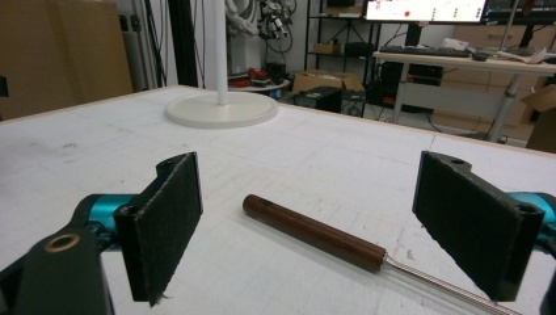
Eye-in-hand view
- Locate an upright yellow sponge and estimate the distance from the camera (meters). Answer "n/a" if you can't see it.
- n/a
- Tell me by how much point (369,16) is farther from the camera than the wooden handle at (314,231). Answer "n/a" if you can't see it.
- 1.444 m.
